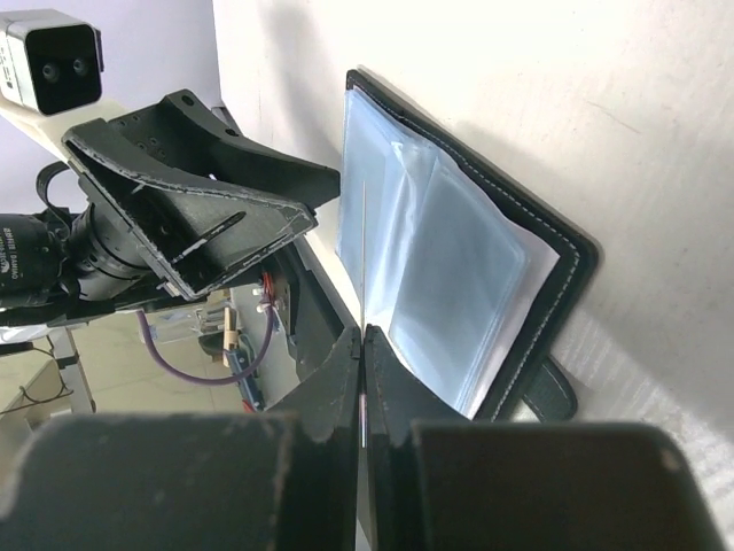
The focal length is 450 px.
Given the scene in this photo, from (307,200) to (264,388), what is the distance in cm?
49.5

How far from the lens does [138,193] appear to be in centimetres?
22.8

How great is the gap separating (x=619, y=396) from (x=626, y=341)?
16mm

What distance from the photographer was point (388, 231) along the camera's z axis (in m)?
0.20

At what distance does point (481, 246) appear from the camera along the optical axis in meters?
0.15

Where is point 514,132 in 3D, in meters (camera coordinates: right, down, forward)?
(0.045, -0.046, 0.137)

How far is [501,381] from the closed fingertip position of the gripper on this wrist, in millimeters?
51

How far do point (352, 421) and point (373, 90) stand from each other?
0.542 feet

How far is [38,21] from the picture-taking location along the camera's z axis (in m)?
0.22

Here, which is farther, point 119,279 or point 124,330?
point 124,330

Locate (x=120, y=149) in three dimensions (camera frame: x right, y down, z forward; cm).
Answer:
(-12.0, -6.4, 21.5)

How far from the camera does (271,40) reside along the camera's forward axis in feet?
1.11

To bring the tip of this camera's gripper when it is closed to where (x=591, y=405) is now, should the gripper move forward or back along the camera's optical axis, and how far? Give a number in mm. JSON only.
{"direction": "back", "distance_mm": 19}

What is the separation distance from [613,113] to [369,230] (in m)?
0.13

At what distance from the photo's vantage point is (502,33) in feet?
0.44

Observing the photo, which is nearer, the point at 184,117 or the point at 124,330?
the point at 184,117

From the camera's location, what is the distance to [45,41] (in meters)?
0.22

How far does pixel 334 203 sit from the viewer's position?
11.16 inches

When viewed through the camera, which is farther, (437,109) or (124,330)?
(124,330)

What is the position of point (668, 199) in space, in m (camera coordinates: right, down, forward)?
(0.067, -0.018, 0.099)

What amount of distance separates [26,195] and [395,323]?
64.2 centimetres

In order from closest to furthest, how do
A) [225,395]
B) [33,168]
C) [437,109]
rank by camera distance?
[437,109] → [33,168] → [225,395]

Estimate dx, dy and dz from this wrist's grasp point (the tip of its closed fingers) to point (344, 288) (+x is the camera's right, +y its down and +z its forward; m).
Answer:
(-0.014, -0.013, 0.148)

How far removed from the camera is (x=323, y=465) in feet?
0.14

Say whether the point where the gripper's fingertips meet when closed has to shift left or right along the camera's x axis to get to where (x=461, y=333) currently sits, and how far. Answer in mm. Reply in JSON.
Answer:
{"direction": "right", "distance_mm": 36}

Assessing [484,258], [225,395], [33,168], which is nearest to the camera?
[484,258]

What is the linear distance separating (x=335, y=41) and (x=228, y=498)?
251 millimetres
